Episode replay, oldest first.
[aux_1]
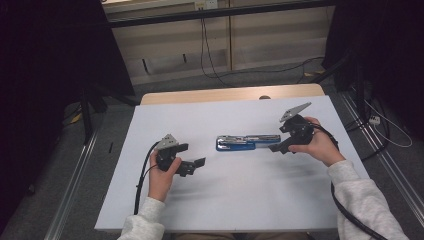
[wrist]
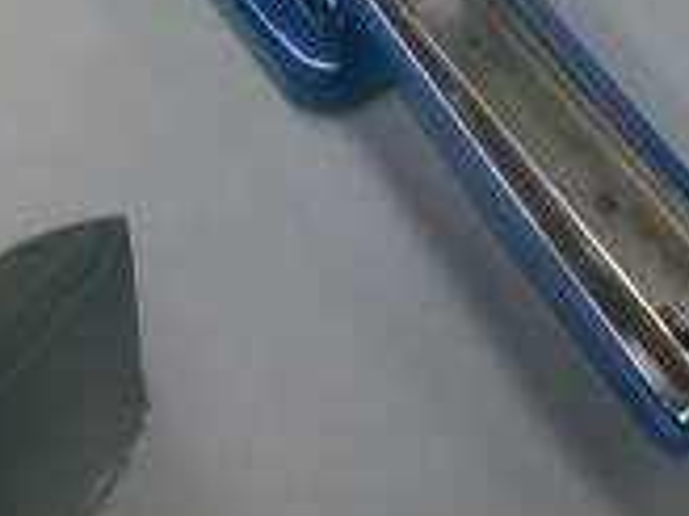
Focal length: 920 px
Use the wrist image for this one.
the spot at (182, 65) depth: 17.6 centimeters
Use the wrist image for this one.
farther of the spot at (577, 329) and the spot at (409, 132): the spot at (409, 132)
